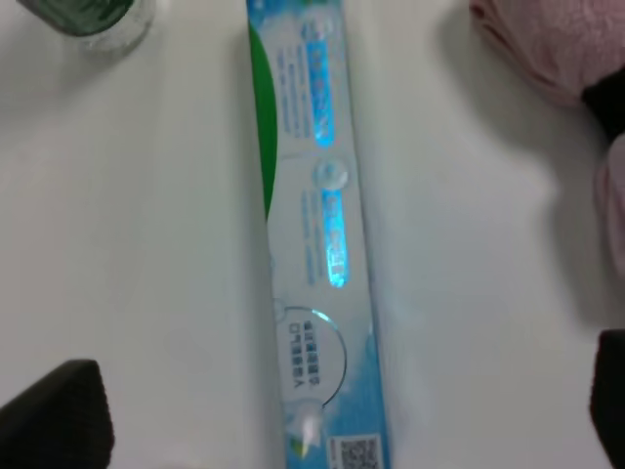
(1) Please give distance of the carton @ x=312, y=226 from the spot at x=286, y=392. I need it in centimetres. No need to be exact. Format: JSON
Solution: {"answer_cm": 7}
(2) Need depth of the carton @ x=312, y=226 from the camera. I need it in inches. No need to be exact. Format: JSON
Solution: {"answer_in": 11}
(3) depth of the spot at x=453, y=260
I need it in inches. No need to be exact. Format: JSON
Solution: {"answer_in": 12}
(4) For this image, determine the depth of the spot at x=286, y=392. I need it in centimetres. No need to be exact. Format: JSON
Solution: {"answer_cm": 26}
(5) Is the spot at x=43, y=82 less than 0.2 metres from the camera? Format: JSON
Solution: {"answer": false}
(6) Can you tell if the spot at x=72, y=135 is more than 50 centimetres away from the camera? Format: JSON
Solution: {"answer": false}
